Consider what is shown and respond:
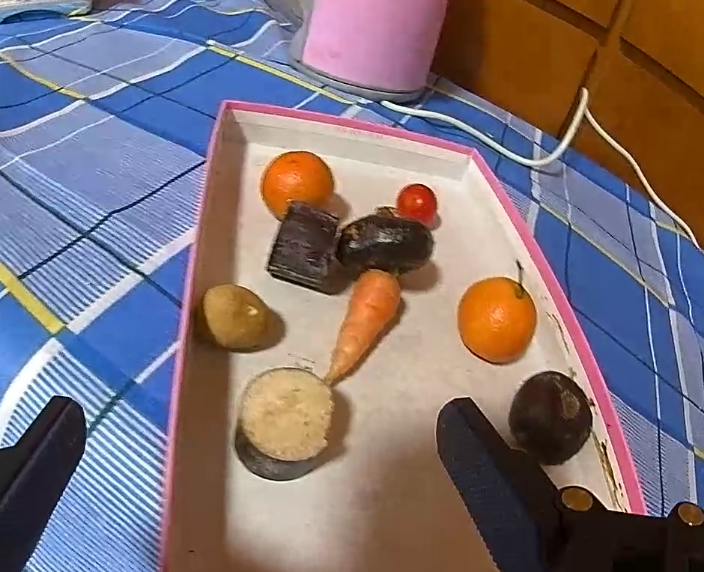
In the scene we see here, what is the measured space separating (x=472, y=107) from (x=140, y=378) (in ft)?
1.493

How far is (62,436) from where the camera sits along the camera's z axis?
83 mm

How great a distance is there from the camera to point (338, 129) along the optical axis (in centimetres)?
29.7

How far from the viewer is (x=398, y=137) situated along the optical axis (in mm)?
306

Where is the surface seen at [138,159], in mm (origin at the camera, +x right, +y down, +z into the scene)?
(-130, -79, 255)

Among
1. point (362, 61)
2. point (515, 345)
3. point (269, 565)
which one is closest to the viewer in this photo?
point (269, 565)

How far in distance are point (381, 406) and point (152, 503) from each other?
3.82 inches

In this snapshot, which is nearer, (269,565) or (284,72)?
(269,565)

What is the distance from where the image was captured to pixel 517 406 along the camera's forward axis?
0.619 feet

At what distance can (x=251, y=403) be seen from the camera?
142 mm

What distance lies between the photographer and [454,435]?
107 millimetres

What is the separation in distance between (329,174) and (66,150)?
0.560 feet

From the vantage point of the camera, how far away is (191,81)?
348 mm

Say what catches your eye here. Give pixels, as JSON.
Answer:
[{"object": "tray", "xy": [189, 421]}]

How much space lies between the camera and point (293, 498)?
14.7 centimetres

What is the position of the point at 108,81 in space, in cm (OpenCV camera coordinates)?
(-20.0, -17.5, 32.3)

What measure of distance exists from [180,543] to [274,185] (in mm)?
171

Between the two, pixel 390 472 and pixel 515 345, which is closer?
pixel 390 472
